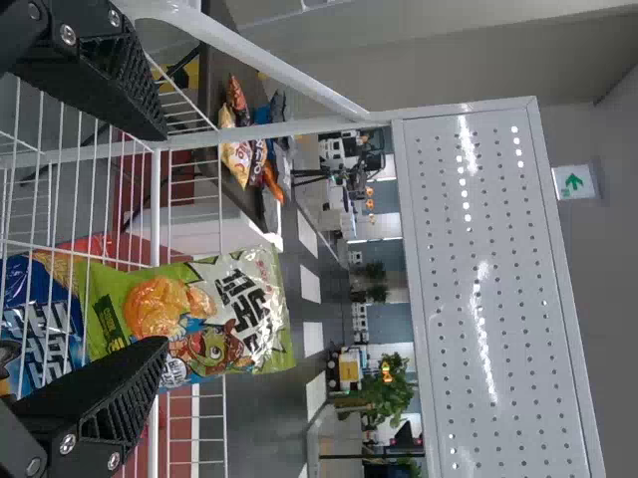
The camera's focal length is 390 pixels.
Operator: Along the viewing direction, how far away is the green bag at pixel (238, 309) in cm?
Robot: Roughly 48.2 centimeters.
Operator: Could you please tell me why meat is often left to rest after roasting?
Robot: Resting lets the juices settle back through the meat, so less is lost when it is sliced.
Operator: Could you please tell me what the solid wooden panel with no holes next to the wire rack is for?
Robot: The panel by the rack is not solid wood; it is a light-coloured board with rows of small holes.
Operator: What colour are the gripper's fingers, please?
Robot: Black
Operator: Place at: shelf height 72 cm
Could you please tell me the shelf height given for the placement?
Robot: The shelf height given is 72 cm.
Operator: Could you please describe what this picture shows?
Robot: It is a sideways view from a gripper near a white wire rack with snack bags, with more snacks on a table and an indoor space with plants in the background.
